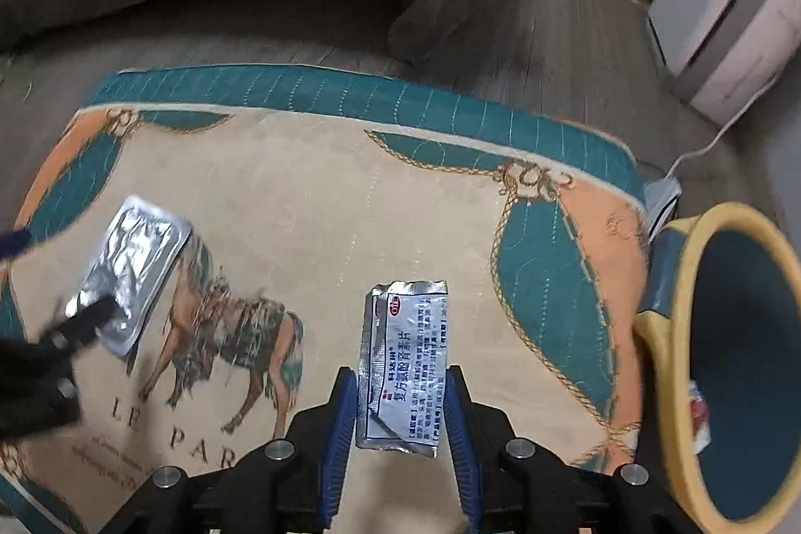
1. Is the small silver sachet more than 0.05 metres wide, edge to edge? Answer yes or no.
No.
2. What is the longest measurement of the small silver sachet? In m, please.
0.057
3. Which sits closer to the camera, the small silver sachet or the yellow-rimmed teal bin, in this frame?
small silver sachet
4. Distance of the yellow-rimmed teal bin seen at (x=677, y=427) relative to the small silver sachet seen at (x=408, y=341)? In m, please.
0.158
